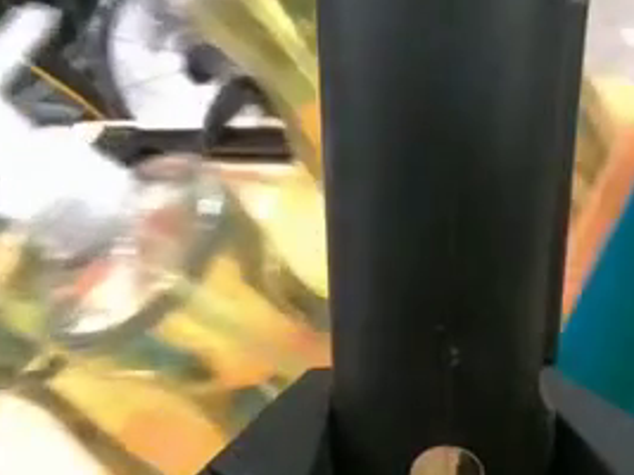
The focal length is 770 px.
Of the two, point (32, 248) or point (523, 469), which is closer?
point (523, 469)

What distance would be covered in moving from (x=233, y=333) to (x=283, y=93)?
6.37 inches

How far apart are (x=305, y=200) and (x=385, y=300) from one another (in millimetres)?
356

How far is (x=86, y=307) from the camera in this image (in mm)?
193

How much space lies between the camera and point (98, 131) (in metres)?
0.77

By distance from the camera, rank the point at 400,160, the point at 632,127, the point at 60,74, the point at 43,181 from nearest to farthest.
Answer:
1. the point at 400,160
2. the point at 43,181
3. the point at 632,127
4. the point at 60,74

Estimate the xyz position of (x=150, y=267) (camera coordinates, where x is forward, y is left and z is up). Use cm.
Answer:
(19.1, 4.0, -0.7)

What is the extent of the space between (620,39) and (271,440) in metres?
1.94

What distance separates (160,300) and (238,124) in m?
0.44

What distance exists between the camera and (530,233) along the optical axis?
0.07 metres

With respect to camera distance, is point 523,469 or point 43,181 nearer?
point 523,469

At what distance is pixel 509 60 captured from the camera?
6.7 cm

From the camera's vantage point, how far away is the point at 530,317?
75 millimetres

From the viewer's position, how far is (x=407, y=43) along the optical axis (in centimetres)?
6.8

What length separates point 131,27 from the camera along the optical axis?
2.10m

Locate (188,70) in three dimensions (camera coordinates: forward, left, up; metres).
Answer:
(2.195, 0.354, 0.466)

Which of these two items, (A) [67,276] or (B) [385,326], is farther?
(A) [67,276]

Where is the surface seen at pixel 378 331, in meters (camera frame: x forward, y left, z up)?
(0.076, -0.006, -0.009)

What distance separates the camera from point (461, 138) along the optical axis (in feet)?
0.23

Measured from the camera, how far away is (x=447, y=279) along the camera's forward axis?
0.07 metres

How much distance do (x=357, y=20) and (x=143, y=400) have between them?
0.24 meters

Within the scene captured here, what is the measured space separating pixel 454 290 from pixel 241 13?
261mm

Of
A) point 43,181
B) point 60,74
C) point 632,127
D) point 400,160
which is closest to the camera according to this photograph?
point 400,160
